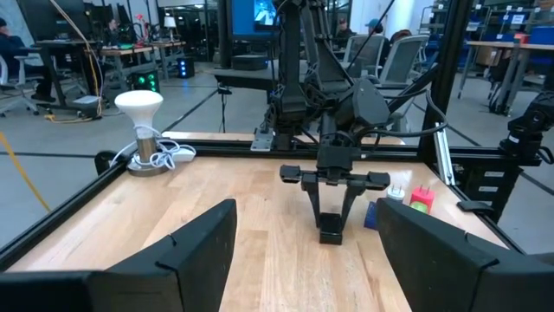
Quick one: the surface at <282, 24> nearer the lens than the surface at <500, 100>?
Yes.

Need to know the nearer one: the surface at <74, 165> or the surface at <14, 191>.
Pretty sure it's the surface at <14, 191>.

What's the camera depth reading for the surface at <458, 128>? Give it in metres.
About 3.15m from the camera.

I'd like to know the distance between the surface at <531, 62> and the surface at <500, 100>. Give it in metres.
The distance is about 0.56m.

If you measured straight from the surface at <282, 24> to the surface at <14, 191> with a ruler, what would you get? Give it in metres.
About 2.59m apart.

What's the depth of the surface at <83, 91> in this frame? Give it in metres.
I'd say 4.04m.

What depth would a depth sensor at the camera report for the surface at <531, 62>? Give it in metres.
I'd say 3.58m.

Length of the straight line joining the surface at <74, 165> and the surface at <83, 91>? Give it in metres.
~2.11m

